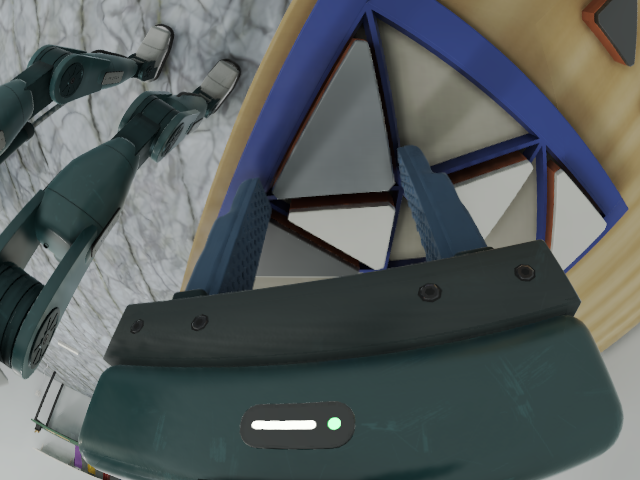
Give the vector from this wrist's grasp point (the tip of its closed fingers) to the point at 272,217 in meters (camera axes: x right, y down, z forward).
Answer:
(-0.031, 0.017, 0.019)

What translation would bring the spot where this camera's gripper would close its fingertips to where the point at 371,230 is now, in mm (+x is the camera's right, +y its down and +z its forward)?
(22, 24, 17)

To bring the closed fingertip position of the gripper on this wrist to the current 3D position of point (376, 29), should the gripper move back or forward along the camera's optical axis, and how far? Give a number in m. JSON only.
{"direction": "back", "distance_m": 0.039}

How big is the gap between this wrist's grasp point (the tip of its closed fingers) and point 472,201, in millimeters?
75

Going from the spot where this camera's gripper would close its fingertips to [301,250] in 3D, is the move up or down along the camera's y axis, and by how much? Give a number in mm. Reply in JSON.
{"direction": "down", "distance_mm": 35}

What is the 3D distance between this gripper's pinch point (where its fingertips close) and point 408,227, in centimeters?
6.2

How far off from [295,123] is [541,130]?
0.417 feet

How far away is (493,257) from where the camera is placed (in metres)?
0.060

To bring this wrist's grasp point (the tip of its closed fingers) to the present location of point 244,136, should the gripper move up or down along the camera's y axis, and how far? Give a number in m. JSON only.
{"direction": "up", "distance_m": 0.027}

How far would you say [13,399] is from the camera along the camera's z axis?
2574mm

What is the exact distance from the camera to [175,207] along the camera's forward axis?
4.002ft

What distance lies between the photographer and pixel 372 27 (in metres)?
0.110

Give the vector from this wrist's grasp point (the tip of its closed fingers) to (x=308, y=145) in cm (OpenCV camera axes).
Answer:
(-1.0, -1.3, -1.3)

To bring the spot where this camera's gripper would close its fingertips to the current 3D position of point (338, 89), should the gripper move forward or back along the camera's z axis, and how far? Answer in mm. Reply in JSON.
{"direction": "back", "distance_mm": 30}

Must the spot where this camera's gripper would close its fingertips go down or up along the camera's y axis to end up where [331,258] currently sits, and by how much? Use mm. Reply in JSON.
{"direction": "down", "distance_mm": 40}

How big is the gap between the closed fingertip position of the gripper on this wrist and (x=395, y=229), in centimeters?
5.4

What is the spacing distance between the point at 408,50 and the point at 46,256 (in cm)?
220.0

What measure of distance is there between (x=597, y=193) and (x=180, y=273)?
63.04 inches

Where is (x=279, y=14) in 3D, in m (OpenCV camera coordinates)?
(-0.118, -0.656, 0.761)

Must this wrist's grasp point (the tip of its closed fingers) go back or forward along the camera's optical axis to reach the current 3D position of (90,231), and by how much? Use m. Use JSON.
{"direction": "forward", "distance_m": 0.175}
